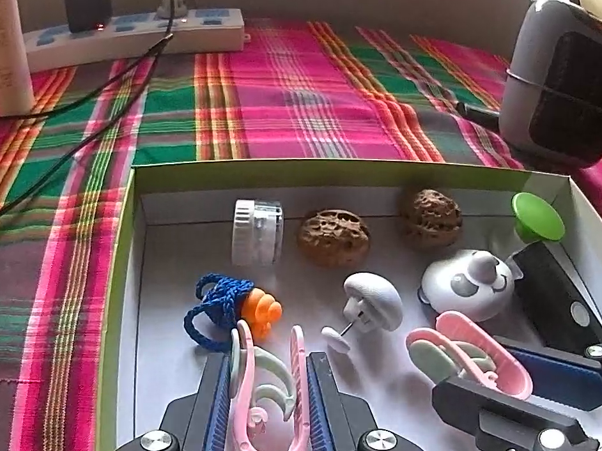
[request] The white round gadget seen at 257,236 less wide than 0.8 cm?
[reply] No.
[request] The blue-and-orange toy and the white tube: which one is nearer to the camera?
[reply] The blue-and-orange toy.
